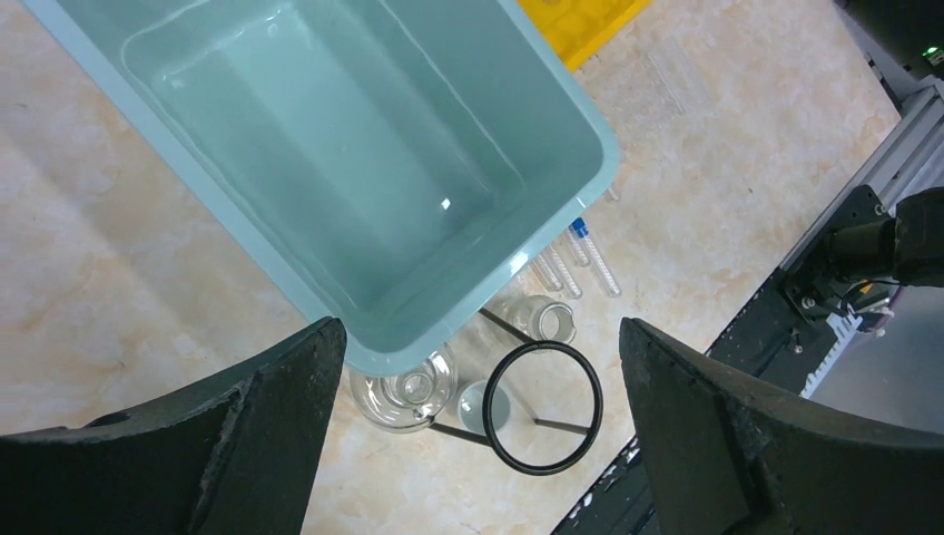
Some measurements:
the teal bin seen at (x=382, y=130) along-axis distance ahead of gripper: 0.27 m
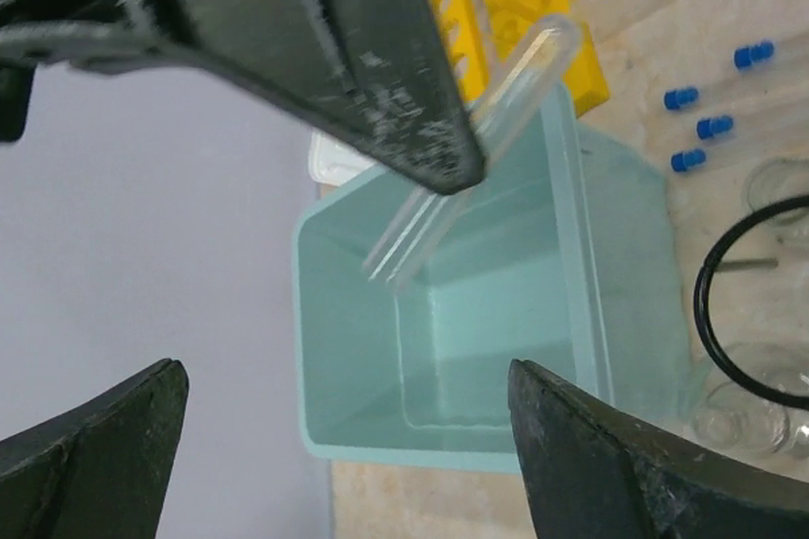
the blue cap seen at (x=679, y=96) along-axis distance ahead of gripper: 0.26 m
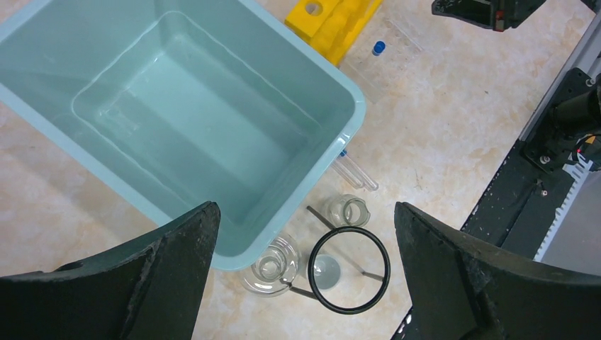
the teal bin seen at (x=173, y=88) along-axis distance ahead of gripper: 0.27 m
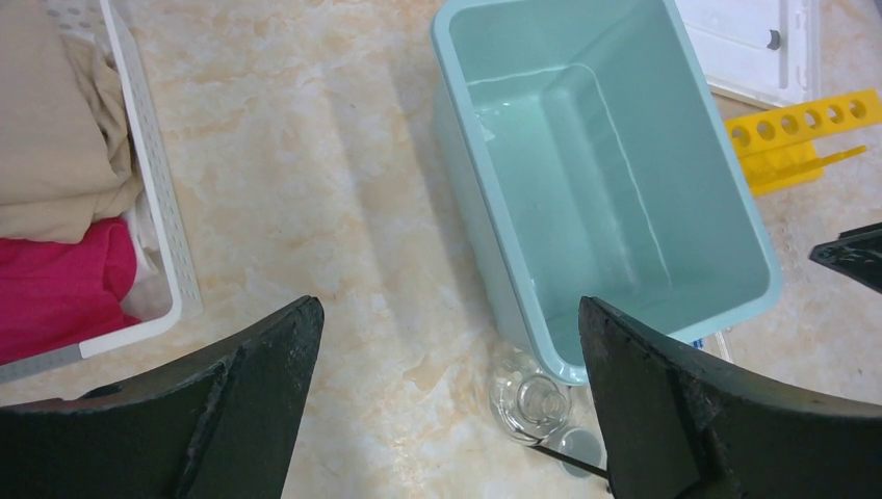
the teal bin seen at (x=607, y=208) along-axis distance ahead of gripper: 0.26 m
